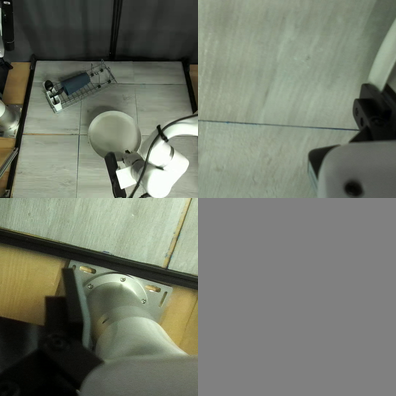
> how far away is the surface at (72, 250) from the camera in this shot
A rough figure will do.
around 22in
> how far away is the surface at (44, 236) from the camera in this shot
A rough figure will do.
around 21in
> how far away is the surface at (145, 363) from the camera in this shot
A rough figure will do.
around 3in
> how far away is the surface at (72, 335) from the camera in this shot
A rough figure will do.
around 4in
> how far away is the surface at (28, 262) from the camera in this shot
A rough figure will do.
around 22in
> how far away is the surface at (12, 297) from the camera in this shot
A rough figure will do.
around 23in
